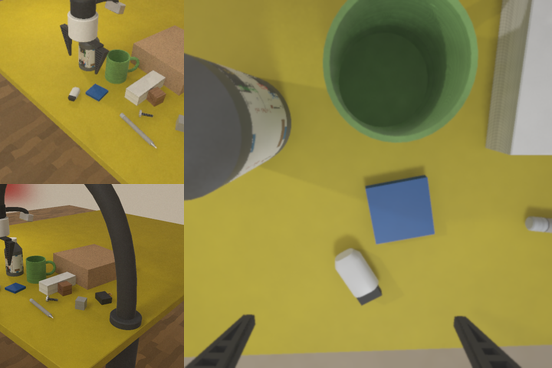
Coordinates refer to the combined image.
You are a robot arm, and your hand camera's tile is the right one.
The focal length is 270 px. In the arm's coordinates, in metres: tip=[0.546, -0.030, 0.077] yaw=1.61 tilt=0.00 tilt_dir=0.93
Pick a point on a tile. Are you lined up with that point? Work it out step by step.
Tile: at (400, 209)
Spot straight below the gripper: (354, 235)
Error right in the picture: about 0.037 m
Error up in the picture: about 0.027 m
Picture right, in the arm's axes = (cos(yaw), sin(yaw)) = (cos(1.61), sin(1.61)) = (-0.039, 0.999)
Picture up, in the arm's axes = (-sin(yaw), cos(yaw)) = (-0.999, -0.039)
Move = error right * picture right + error up * picture up = 0.037 * (-0.039, 0.999) + 0.027 * (-0.999, -0.039) = (-0.028, 0.036) m
New position = tip + move = (0.546, -0.030) + (-0.028, 0.036) = (0.518, 0.006) m
Distance to move = sqrt((-0.028)^2 + 0.036^2) = 0.046 m
Lined up (within 0.02 m)? 0.046 >= 0.02, so no
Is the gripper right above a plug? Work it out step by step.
Plug: at (357, 276)
Spot straight below the gripper: (354, 235)
Error right in the picture: about 0.003 m
Error up in the picture: about -0.029 m
Picture right, in the arm's axes = (cos(yaw), sin(yaw)) = (cos(1.61), sin(1.61)) = (-0.039, 0.999)
Picture up, in the arm's axes = (-sin(yaw), cos(yaw)) = (-0.999, -0.039)
Move = error right * picture right + error up * picture up = 0.003 * (-0.039, 0.999) + (-0.029) * (-0.999, -0.039) = (0.029, 0.004) m
New position = tip + move = (0.546, -0.030) + (0.029, 0.004) = (0.575, -0.026) m
Distance to move = sqrt(0.029^2 + 0.004^2) = 0.029 m
Lined up (within 0.02 m)? 0.029 >= 0.02, so no
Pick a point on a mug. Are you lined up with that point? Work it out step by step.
Mug: at (399, 65)
Spot straight below the gripper: (354, 235)
Error right in the picture: about 0.031 m
Error up in the picture: about 0.133 m
Picture right, in the arm's axes = (cos(yaw), sin(yaw)) = (cos(1.61), sin(1.61)) = (-0.039, 0.999)
Picture up, in the arm's axes = (-sin(yaw), cos(yaw)) = (-0.999, -0.039)
Move = error right * picture right + error up * picture up = 0.031 * (-0.039, 0.999) + 0.133 * (-0.999, -0.039) = (-0.134, 0.026) m
New position = tip + move = (0.546, -0.030) + (-0.134, 0.026) = (0.412, -0.004) m
Distance to move = sqrt((-0.134)^2 + 0.026^2) = 0.136 m
Lined up (within 0.02 m)? 0.136 >= 0.02, so no
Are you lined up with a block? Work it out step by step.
Block: at (544, 76)
Spot straight below the gripper: (354, 235)
Error right in the picture: about 0.114 m
Error up in the picture: about 0.123 m
Picture right, in the arm's axes = (cos(yaw), sin(yaw)) = (cos(1.61), sin(1.61)) = (-0.039, 0.999)
Picture up, in the arm's axes = (-sin(yaw), cos(yaw)) = (-0.999, -0.039)
Move = error right * picture right + error up * picture up = 0.114 * (-0.039, 0.999) + 0.123 * (-0.999, -0.039) = (-0.127, 0.109) m
New position = tip + move = (0.546, -0.030) + (-0.127, 0.109) = (0.419, 0.079) m
Distance to move = sqrt((-0.127)^2 + 0.109^2) = 0.167 m
Lined up (within 0.02 m)? 0.167 >= 0.02, so no
